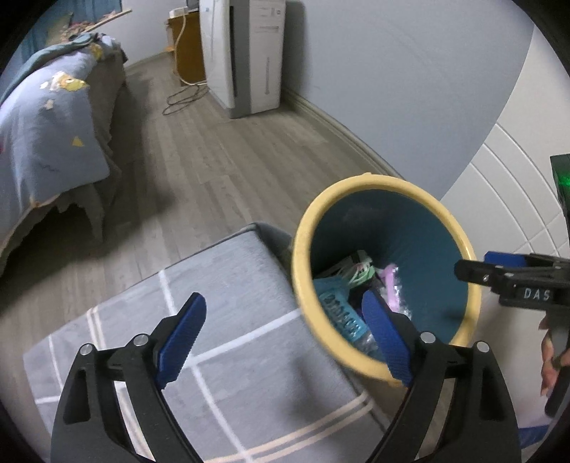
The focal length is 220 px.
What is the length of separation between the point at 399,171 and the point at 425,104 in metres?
0.225

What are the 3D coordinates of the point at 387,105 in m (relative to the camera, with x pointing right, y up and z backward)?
(0.281, 0.358, -0.482)

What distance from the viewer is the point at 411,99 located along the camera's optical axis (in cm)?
40.8

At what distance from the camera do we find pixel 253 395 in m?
0.170

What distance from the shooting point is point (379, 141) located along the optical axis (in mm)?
574

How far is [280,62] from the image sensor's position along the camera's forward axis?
0.669 metres

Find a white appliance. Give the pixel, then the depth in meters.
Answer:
(249, 57), 0.594 meters

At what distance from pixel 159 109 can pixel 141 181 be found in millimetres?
571

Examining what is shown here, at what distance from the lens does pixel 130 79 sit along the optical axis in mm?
1286

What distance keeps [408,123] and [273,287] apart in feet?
1.757

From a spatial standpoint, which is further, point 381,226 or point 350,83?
point 350,83

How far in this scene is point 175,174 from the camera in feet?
2.033

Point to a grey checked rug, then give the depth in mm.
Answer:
(221, 342), 195 mm

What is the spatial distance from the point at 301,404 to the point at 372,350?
0.690 ft

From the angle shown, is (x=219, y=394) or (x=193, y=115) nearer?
(x=219, y=394)

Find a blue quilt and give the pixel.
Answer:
(46, 135)

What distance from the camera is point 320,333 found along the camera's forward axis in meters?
0.174

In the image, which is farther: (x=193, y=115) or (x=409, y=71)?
(x=193, y=115)

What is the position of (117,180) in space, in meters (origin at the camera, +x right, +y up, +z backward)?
(-0.540, 0.174, -0.533)

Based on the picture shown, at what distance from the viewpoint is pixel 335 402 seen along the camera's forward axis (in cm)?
16.6
